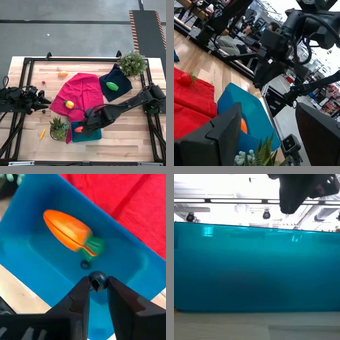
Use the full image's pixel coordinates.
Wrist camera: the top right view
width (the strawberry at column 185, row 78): 3.7 centimeters
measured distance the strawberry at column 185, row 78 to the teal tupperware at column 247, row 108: 20.7 centimeters
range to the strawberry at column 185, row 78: 38.5 centimeters
